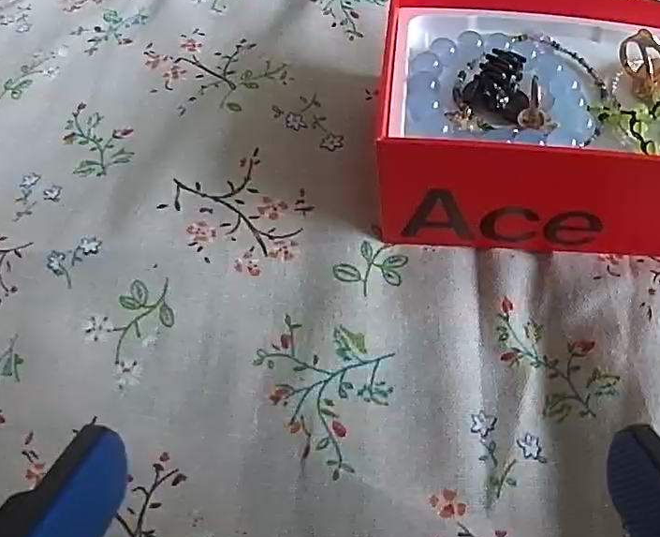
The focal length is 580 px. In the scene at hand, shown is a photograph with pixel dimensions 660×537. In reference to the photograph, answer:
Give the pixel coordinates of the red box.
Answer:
(603, 229)

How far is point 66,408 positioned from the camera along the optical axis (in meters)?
0.182

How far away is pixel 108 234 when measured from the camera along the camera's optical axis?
0.209 m

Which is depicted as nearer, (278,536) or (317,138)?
(278,536)

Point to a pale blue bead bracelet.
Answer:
[435,92]

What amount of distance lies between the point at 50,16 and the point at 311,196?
218mm

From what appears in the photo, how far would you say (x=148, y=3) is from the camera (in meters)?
0.294

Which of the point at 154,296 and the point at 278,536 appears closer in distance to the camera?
the point at 278,536

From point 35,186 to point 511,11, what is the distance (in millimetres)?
217

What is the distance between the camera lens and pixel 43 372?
0.188 metres

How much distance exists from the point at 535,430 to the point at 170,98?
20.8 centimetres

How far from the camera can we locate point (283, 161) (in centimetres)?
23.1

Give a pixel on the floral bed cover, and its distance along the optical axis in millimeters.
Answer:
(293, 335), 196 millimeters

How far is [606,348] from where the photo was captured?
182 millimetres

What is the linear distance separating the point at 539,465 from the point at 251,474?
0.304ft

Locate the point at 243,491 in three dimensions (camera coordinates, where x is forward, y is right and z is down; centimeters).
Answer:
(17.0, -2.7, 6.9)

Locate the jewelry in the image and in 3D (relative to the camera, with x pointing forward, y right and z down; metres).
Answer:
[585,96], at (0.197, 0.096, -0.066)

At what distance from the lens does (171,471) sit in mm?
174

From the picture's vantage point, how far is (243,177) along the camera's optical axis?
0.739ft

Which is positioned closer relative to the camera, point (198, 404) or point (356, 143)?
point (198, 404)

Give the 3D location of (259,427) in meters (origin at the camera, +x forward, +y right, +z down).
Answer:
(0.181, -0.023, 0.051)

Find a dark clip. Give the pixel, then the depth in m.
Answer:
[493,83], 0.185 m
